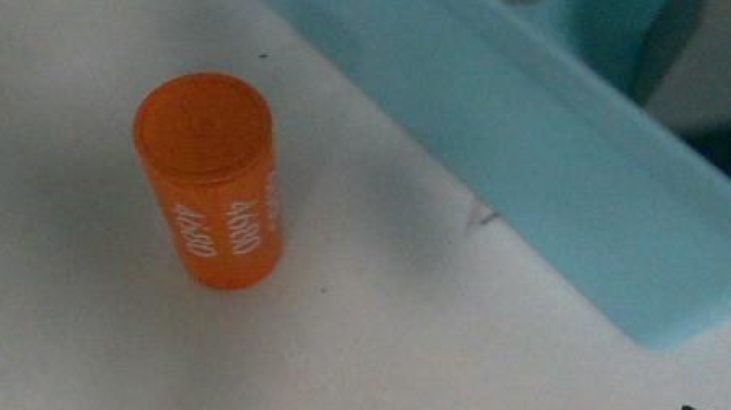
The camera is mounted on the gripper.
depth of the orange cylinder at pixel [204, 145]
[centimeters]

20.8 centimeters

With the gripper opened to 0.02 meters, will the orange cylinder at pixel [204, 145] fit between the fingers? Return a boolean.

False

